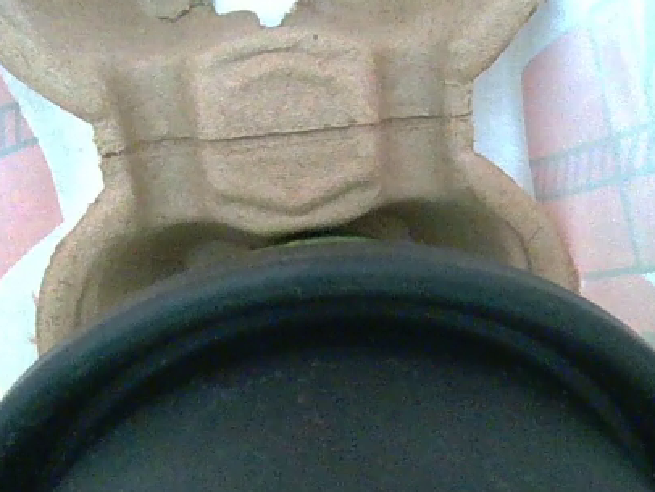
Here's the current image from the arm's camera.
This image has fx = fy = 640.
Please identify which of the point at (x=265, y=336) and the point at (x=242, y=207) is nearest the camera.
the point at (x=265, y=336)
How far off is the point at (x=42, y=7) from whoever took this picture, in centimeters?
about 11.0 centimeters
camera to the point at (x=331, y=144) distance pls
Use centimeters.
about 11.2 centimeters
